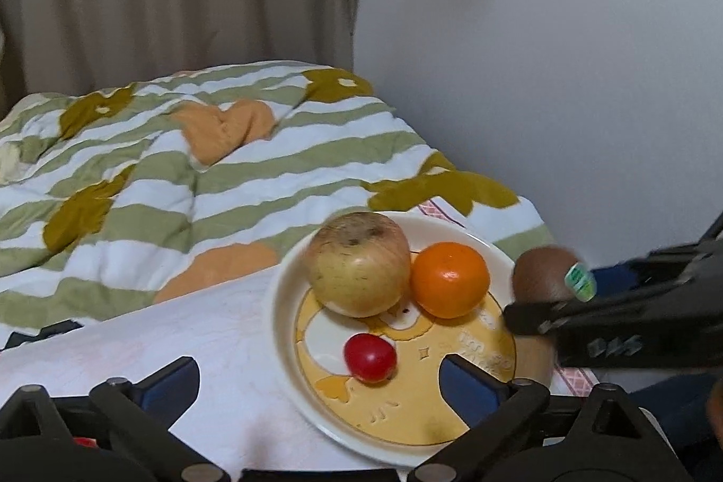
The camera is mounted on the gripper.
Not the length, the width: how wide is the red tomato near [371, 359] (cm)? It's about 3.5cm across.
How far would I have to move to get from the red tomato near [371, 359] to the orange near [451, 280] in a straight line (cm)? Around 7.9cm, point to point.
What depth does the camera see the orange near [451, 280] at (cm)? That's 26.2cm.
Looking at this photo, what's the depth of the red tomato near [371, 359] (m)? Roughly 0.237m from the viewpoint.
